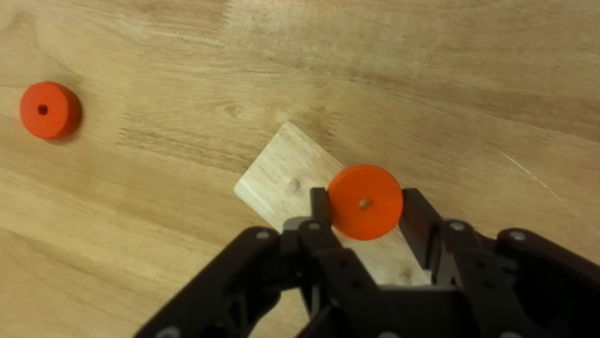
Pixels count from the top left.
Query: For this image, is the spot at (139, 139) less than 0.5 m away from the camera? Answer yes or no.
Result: Yes.
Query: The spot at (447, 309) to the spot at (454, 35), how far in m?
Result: 0.162 m.
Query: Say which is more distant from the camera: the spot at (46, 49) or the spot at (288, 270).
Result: The spot at (46, 49).
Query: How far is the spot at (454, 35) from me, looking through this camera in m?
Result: 0.194 m.
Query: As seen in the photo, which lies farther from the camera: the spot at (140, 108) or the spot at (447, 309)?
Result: The spot at (140, 108).
